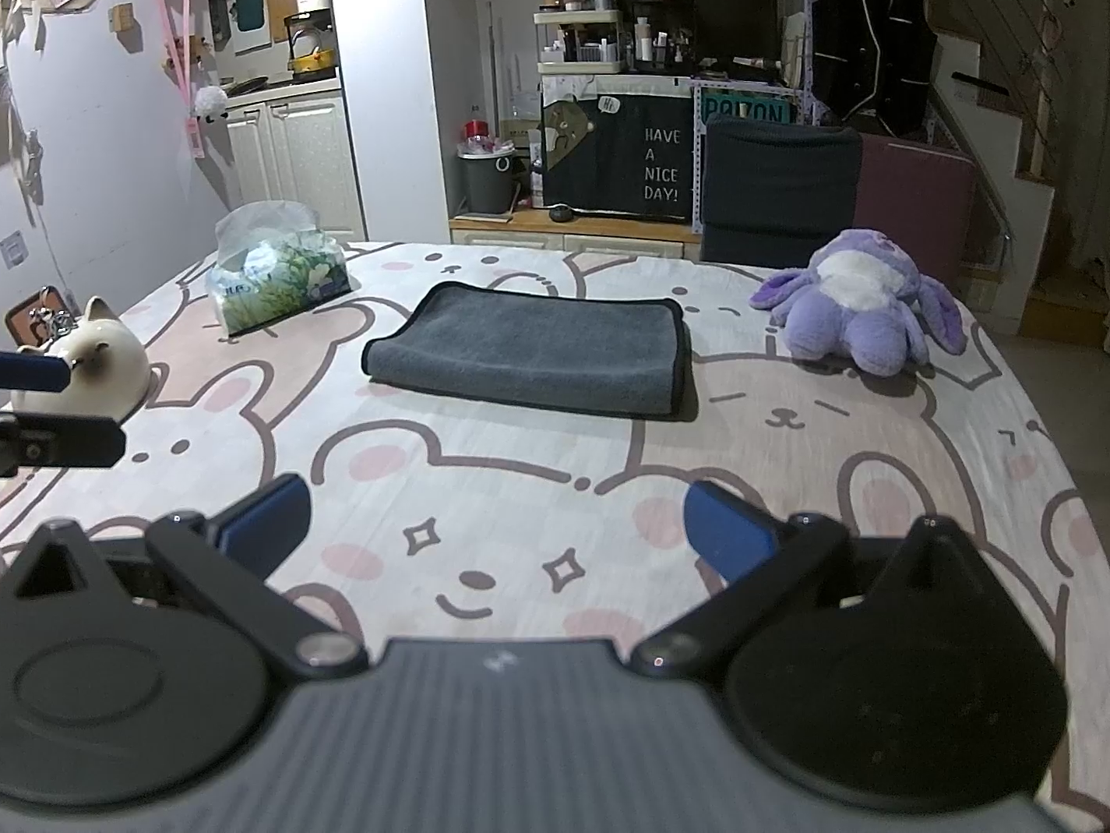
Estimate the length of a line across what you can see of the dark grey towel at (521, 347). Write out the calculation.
Physical span ~ 30.3 cm
Edge pixels: (389, 337), (688, 360)
Span in pixels = sqrt((688 - 389)**2 + (360 - 337)**2) = 300 px
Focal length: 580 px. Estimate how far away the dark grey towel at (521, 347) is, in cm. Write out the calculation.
Distance from the camera = focal length * physical span / span in pixels = 580 * 30.3 / 300 = 58.6 cm
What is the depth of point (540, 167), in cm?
238.8
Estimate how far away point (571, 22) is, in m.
1.953
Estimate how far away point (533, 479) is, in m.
0.430
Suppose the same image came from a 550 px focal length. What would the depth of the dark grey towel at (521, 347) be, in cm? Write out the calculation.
Distance from the camera = focal length * physical span / span in pixels = 550 * 30.3 / 300 = 55.5 cm
